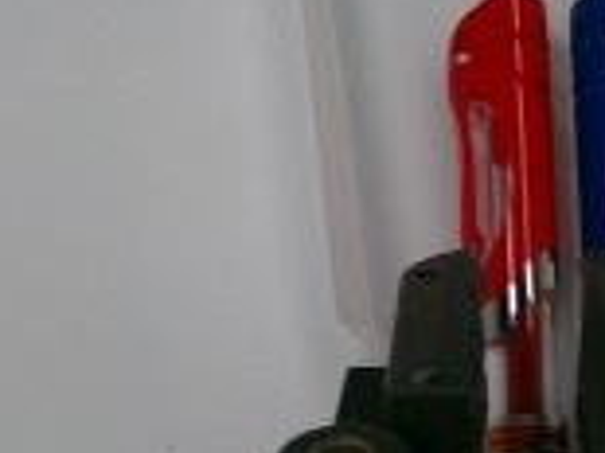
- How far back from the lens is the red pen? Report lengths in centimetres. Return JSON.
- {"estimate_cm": 11.6}
